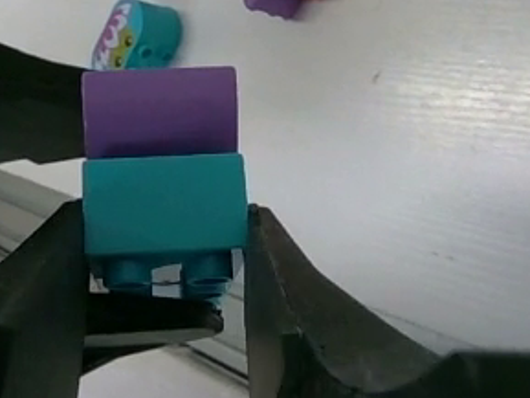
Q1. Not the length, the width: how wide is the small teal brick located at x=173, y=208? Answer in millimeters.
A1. Approx. 19 millimeters

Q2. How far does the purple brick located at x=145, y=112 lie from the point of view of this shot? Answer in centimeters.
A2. Approx. 14.6 centimeters

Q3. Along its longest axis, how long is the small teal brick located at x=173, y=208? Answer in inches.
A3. Approx. 1.2 inches

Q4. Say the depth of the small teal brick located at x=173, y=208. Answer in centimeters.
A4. Approx. 13.6 centimeters

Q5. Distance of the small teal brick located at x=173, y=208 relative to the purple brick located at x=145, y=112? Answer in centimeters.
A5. Approx. 2.2 centimeters

